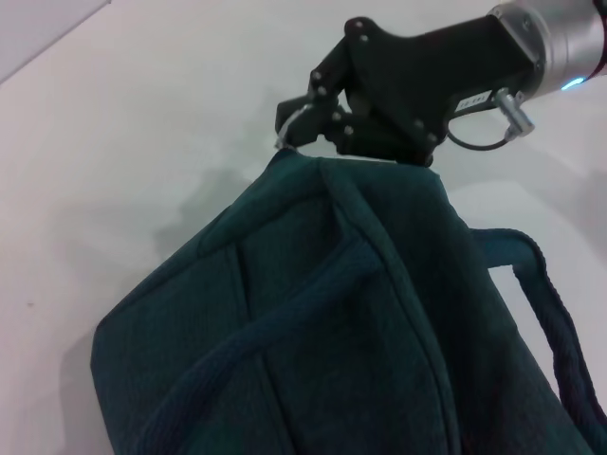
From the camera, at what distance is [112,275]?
1.177ft

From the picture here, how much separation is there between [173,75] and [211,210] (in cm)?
13.2

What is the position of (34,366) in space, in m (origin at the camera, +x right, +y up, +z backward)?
(-0.143, -0.075, -0.318)

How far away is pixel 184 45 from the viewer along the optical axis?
487mm

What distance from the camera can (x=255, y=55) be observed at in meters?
0.505

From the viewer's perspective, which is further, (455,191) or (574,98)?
(574,98)

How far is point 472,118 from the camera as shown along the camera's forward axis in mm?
534

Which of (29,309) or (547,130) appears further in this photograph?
(547,130)

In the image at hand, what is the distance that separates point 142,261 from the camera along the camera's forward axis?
370mm

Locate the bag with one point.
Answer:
[312,321]

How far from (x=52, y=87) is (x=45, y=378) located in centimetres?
21.9

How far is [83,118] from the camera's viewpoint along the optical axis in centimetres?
41.8

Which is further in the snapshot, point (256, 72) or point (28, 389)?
point (256, 72)

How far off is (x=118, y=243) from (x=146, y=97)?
132mm

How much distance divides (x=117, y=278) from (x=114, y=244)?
2.5 centimetres

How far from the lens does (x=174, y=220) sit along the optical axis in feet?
1.287

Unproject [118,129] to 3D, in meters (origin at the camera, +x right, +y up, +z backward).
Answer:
(-0.130, 0.073, -0.421)

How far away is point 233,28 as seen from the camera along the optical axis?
0.515m
